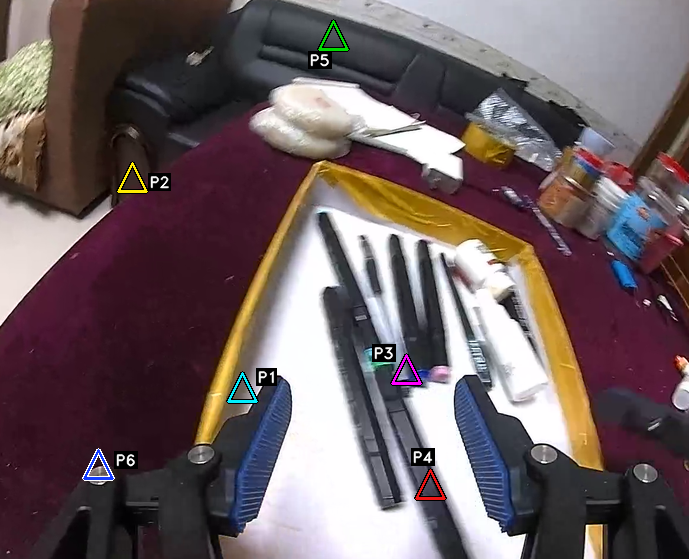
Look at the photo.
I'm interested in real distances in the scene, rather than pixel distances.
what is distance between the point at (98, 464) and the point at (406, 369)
Approx. 18.9 cm.
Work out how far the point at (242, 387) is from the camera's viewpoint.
Approx. 18.5 cm.
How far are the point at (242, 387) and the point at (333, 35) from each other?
Approx. 154.0 cm.
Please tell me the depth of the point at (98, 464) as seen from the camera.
Approx. 12.7 cm.
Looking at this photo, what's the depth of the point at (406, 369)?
Approx. 22.7 cm.
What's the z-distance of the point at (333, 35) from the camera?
Approx. 128.3 cm.
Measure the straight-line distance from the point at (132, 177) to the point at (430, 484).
Approx. 141.3 cm.
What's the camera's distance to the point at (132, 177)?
Approx. 118.2 cm.
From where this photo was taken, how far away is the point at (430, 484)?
Approx. 16.8 cm.
